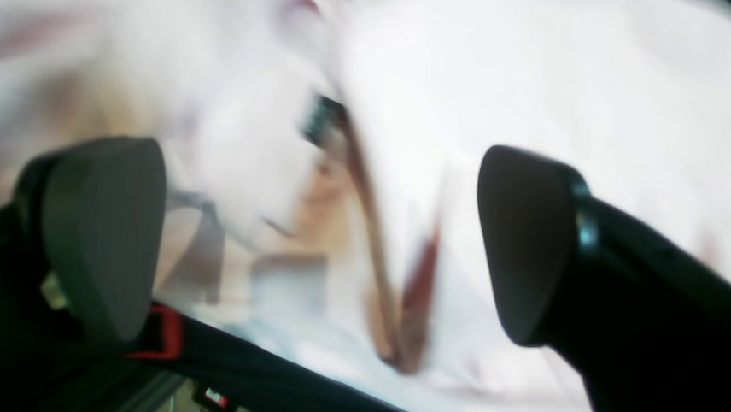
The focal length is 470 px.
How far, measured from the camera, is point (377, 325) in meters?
0.224

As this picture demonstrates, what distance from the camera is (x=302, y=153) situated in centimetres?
21.3

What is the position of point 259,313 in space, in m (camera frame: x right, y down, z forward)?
(-0.053, 0.053, 0.226)

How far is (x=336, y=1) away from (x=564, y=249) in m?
0.170

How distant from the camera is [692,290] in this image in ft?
0.189

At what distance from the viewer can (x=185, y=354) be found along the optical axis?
0.790 feet

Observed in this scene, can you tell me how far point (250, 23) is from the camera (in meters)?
0.206

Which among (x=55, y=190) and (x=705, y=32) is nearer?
(x=55, y=190)

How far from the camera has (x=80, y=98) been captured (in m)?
0.210

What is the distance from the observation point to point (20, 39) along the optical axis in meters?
0.207

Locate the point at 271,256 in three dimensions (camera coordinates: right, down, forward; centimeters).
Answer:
(-4.6, 2.4, 22.2)

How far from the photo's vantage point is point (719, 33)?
8.41 inches

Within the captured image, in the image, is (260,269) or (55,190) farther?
(260,269)

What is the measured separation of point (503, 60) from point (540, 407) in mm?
158

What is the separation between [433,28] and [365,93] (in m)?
0.040

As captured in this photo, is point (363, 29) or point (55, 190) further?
point (363, 29)

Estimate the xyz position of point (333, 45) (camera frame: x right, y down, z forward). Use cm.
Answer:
(-1.5, -7.0, 20.5)

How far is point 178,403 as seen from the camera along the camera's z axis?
3.171 feet

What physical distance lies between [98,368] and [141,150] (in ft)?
0.842

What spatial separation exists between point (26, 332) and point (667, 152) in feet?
0.786

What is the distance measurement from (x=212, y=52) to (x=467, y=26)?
0.113 metres
